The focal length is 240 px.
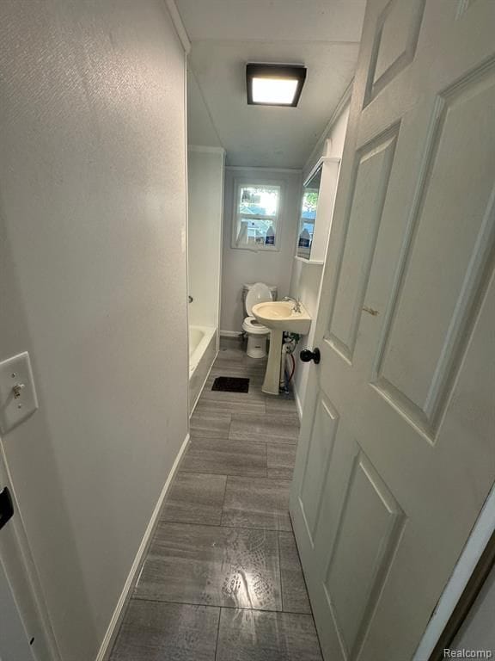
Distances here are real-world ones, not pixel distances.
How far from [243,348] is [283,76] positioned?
283cm

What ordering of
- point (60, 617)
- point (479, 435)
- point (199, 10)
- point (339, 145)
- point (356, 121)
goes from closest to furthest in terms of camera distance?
point (479, 435) < point (60, 617) < point (356, 121) < point (199, 10) < point (339, 145)

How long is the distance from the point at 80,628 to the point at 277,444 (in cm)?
138

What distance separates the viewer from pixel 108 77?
0.68 metres

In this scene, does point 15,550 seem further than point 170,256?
No

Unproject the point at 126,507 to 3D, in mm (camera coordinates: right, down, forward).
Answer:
(-485, 709, 977)

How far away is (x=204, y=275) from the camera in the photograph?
308 centimetres

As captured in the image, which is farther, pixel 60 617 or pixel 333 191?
pixel 333 191

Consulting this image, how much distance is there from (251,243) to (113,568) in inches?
137

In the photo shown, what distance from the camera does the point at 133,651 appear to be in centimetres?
89

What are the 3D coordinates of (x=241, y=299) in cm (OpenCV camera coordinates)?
(-10, -48, 379)

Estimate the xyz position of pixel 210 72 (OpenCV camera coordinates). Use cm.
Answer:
(-22, -155, 146)

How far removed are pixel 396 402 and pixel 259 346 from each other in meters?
2.73

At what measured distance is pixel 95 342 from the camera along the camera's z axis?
0.72 m

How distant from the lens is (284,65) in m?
1.35

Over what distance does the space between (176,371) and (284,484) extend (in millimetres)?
1008

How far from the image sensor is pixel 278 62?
1354 millimetres

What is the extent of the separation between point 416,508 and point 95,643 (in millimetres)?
1123

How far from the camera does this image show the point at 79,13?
0.56 m

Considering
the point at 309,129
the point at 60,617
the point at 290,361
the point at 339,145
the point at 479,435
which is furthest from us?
the point at 290,361

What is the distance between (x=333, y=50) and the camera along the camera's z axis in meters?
1.24

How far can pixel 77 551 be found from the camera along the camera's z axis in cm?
69

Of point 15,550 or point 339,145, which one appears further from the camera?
point 339,145
